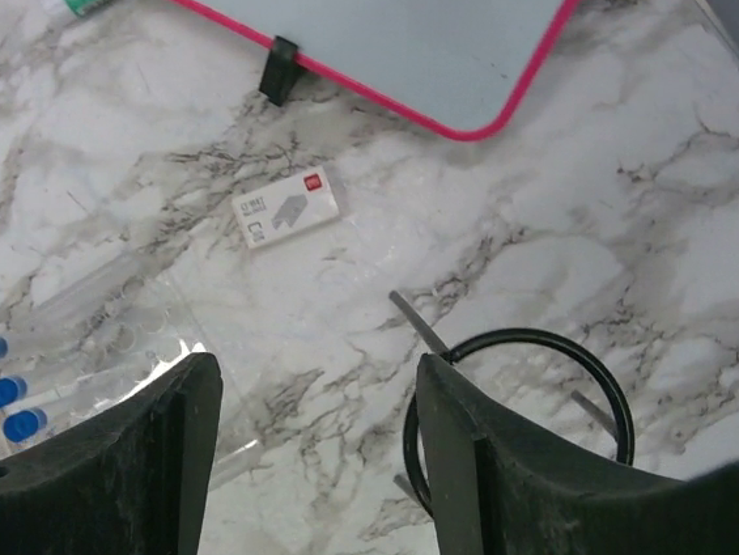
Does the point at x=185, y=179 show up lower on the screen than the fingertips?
no
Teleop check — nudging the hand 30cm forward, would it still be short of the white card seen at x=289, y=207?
no
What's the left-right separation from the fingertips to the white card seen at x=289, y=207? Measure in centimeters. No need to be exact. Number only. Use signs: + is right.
-2
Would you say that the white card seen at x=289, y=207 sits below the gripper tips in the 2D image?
no
